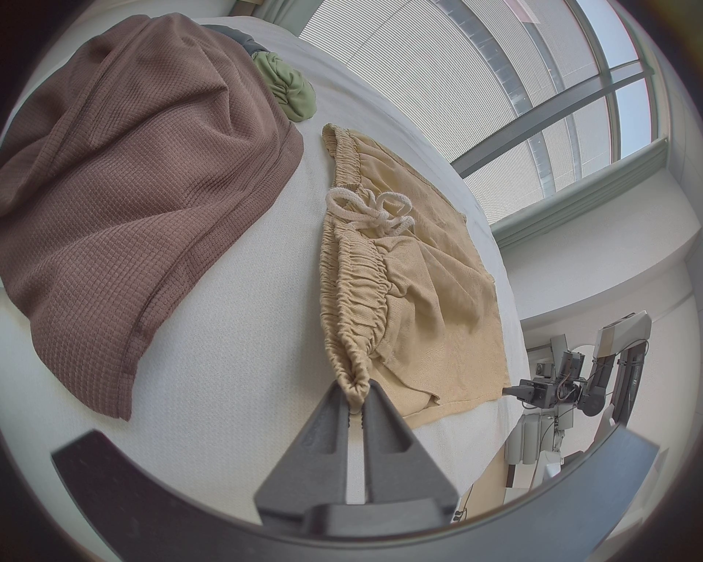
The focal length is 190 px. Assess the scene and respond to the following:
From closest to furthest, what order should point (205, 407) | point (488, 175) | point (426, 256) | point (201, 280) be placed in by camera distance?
point (205, 407) < point (201, 280) < point (426, 256) < point (488, 175)

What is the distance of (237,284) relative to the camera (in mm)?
104

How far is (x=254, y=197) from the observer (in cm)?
11.9

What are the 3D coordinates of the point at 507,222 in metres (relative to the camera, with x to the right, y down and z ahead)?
(1.438, -0.547, 1.401)

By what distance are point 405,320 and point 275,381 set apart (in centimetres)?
8.4

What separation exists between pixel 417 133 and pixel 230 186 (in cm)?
100.3

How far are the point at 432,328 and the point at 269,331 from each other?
0.125m

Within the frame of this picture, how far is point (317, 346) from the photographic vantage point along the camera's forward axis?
0.401 feet

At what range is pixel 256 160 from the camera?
0.402ft

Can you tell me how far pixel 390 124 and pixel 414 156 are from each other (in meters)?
0.131

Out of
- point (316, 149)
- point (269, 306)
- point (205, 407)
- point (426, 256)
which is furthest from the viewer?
point (316, 149)

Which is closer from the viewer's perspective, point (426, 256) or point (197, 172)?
point (197, 172)

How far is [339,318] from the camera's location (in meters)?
0.086

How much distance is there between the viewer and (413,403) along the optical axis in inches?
5.05

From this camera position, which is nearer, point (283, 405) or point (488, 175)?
point (283, 405)

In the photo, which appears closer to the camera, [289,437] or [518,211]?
[289,437]

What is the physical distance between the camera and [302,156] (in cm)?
17.8

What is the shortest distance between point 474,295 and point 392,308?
212mm

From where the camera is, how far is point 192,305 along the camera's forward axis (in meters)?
0.083

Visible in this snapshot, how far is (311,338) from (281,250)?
0.214 ft

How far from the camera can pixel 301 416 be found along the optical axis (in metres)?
0.098

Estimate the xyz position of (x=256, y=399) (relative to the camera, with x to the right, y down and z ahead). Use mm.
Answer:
(-52, 65, 87)

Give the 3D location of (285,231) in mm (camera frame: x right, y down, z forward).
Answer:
(-51, -39, 138)
